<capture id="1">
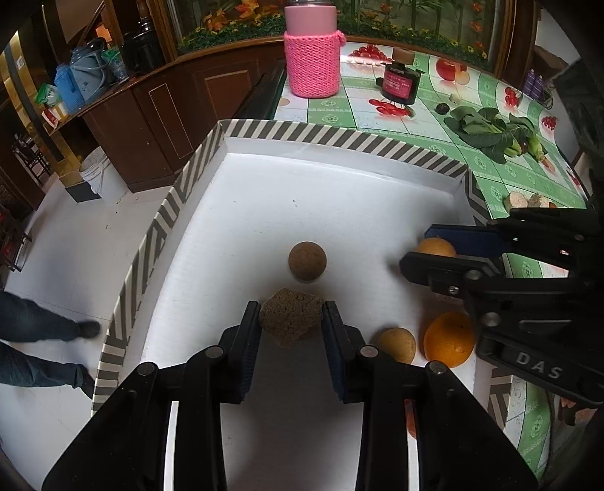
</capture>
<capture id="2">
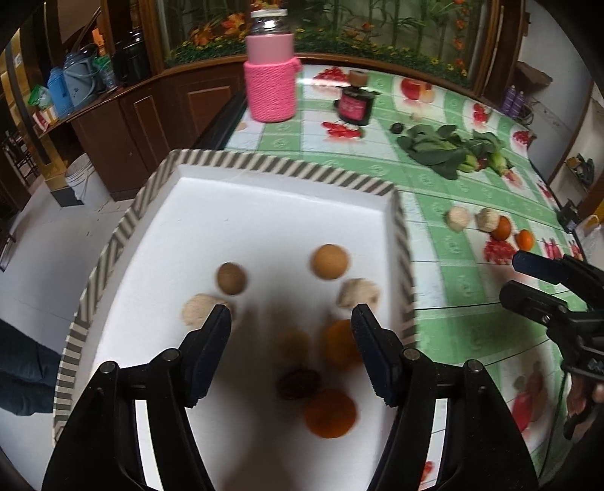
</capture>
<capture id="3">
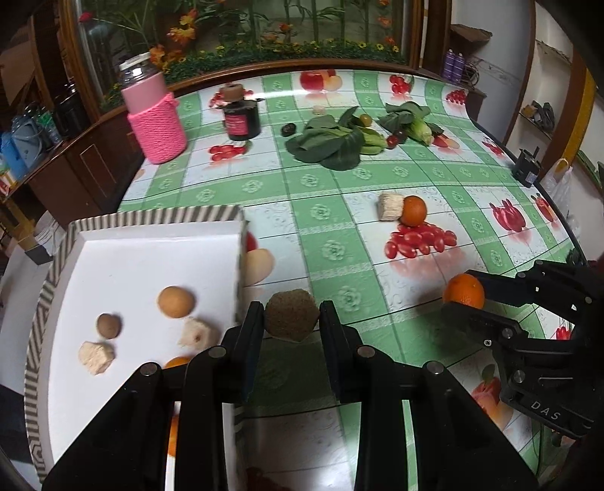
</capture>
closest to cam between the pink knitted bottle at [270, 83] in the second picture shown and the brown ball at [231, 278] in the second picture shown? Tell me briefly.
I'd say the brown ball.
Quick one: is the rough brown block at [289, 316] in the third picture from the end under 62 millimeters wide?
Yes
